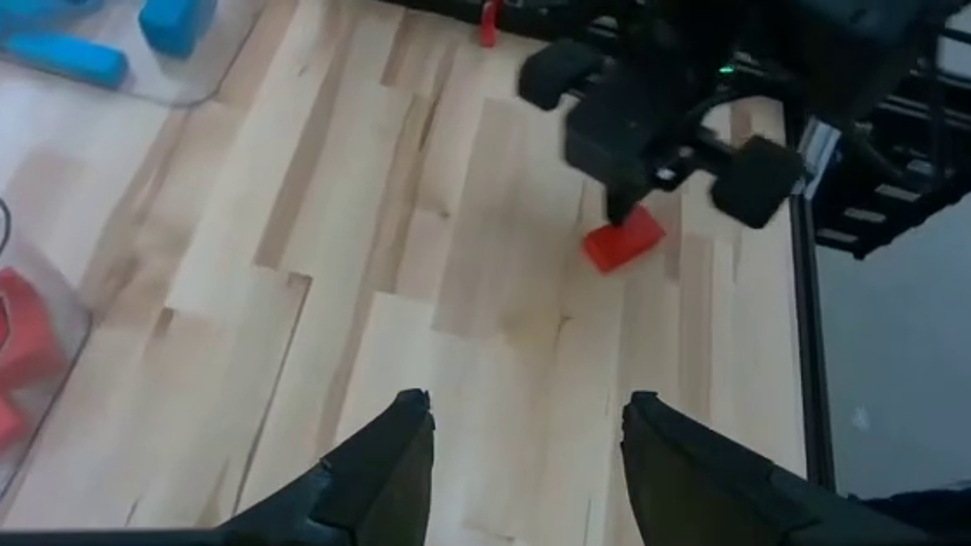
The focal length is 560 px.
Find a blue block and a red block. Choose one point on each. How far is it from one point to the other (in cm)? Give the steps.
Blue block: at (66, 54), depth ≈ 41.1 cm
Red block: at (618, 245), depth ≈ 42.4 cm
Offset across the image ≈ 43.3 cm
Depth offset = 42.4 - 41.1 = 1.3 cm
Total distance = √(offset across the image² + depth offset²) = √(43.3² + 1.3²) = 43.3 cm
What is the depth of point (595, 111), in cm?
30.9
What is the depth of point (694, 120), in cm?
32.5
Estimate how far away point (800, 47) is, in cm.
25.2
